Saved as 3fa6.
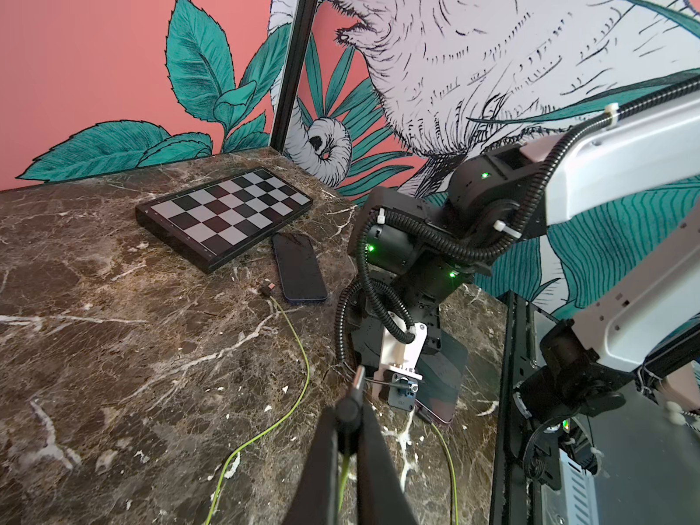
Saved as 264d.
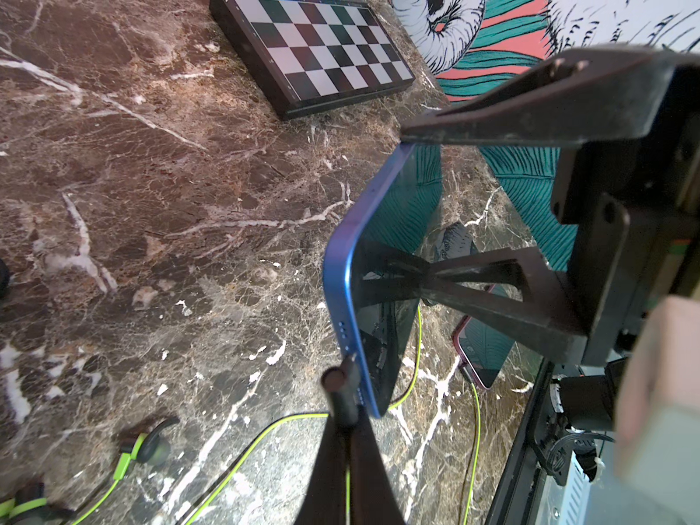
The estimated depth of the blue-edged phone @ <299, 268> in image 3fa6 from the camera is 49 cm.
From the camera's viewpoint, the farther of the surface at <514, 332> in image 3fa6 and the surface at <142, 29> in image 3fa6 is the surface at <514, 332> in image 3fa6.
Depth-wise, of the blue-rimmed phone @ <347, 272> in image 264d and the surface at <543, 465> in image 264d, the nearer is the blue-rimmed phone @ <347, 272> in image 264d.
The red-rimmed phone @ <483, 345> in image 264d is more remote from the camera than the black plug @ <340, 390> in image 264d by 31 cm.
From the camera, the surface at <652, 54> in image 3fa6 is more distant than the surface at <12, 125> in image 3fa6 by 6 cm.
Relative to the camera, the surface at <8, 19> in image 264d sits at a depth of 21 cm.
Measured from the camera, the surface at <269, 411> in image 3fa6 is 32 cm away.
